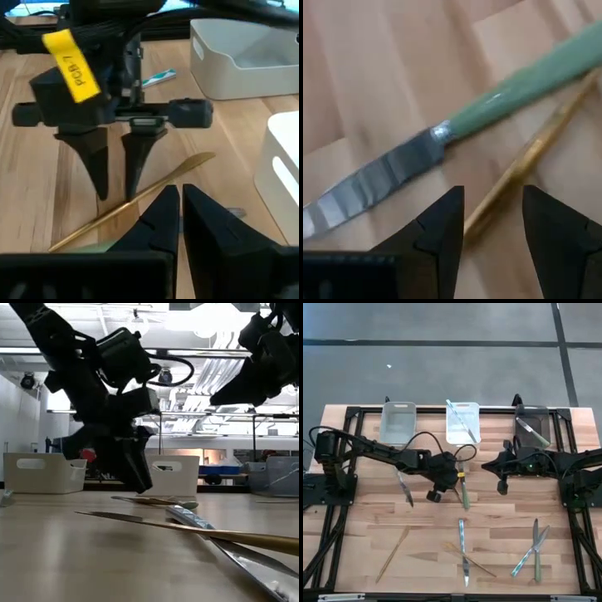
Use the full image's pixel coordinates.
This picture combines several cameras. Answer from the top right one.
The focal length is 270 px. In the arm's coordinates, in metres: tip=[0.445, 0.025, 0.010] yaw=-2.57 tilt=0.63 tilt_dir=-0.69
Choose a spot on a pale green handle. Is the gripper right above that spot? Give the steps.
Pale green handle: at (537, 71)
Going straight down, the gripper lands at: (500, 201)
Error right in the image ~ 0.019 m
Error up in the image ~ 0.058 m
Image right, in the arm's axes = (cos(yaw), sin(yaw)) = (cos(-2.57), sin(-2.57)) = (-0.841, -0.541)
Image up, in the arm's axes = (-sin(yaw), cos(yaw)) = (0.541, -0.841)
Move = error right * image right + error up * image up = 0.019 * (-0.841, -0.541) + 0.058 * (0.541, -0.841) = (0.015, -0.059) m
Target = tip + move = (0.445, 0.025) + (0.015, -0.059) = (0.460, -0.034) m
Distance to move = sqrt(0.015**2 + (-0.059)**2) = 0.061 m
Lined up (within 0.02 m)? 0.061 >= 0.02, so no
